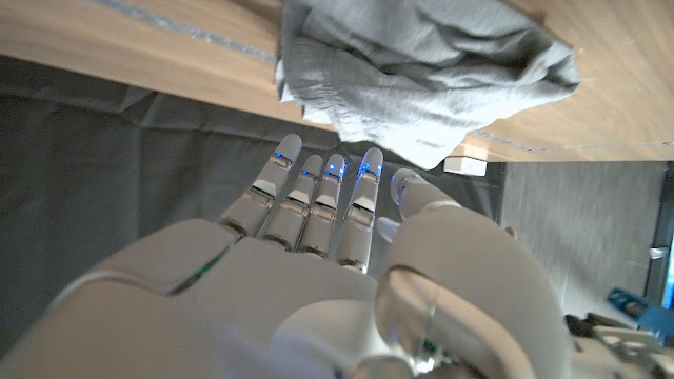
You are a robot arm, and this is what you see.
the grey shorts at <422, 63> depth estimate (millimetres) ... 180
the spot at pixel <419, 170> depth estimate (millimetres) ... 776
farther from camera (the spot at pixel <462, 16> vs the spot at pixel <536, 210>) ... spot at pixel <536, 210>
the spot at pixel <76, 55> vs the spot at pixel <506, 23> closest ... spot at pixel <506, 23>
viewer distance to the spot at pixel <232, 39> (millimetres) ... 210
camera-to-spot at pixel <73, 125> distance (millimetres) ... 368
